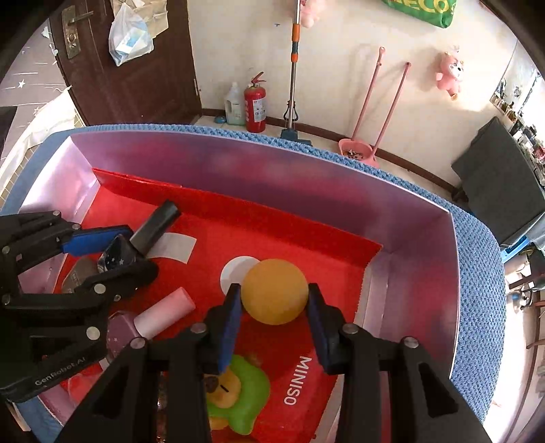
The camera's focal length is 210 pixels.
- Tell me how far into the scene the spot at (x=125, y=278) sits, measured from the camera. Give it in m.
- 0.098 m.
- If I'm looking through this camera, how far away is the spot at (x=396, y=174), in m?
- 1.132 m.
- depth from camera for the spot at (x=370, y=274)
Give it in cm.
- 13.1 cm.
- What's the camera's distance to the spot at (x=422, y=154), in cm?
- 101.2 cm.
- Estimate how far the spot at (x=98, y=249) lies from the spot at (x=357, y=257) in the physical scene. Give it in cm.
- 18.0 cm.
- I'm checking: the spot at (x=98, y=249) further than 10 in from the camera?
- No.
